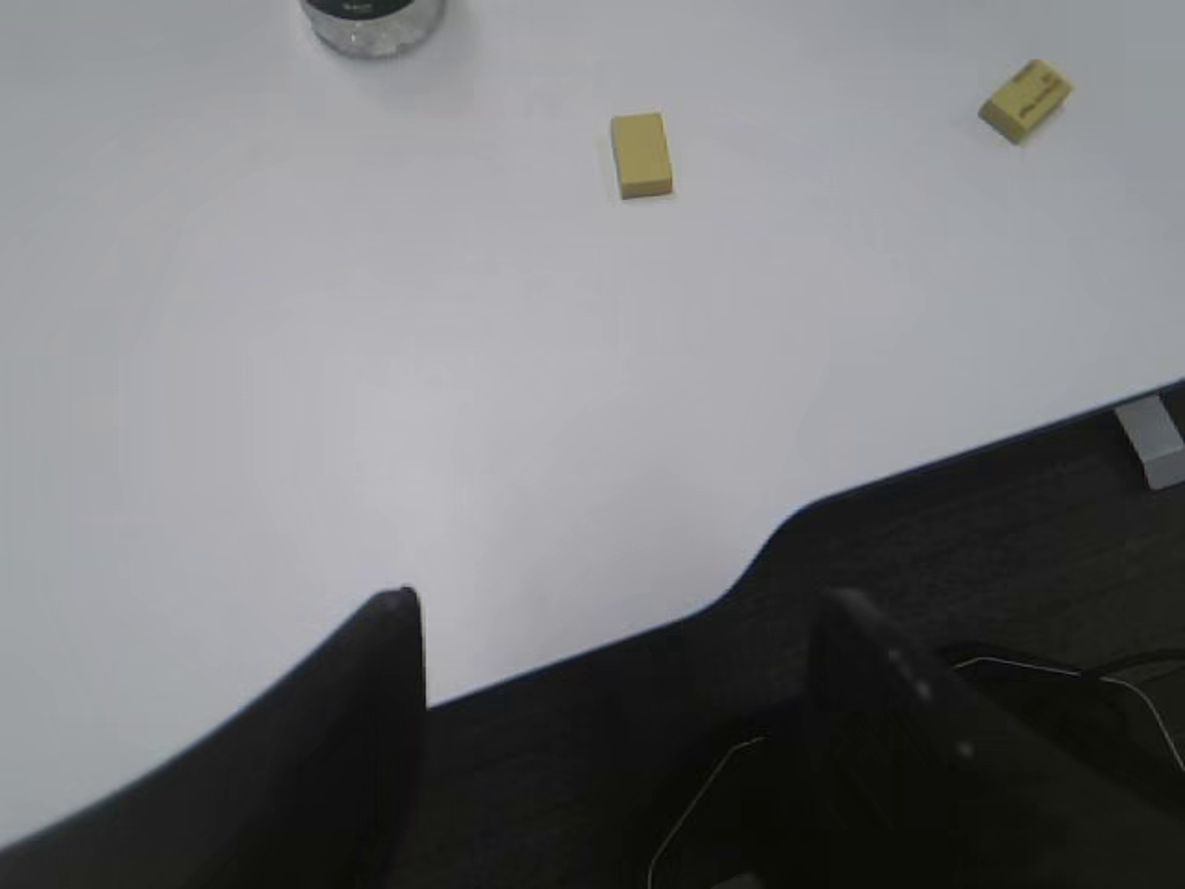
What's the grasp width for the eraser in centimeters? about 2.2 centimeters
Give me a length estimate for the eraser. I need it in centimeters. about 3.5 centimeters
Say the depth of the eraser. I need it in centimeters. about 37.1 centimeters
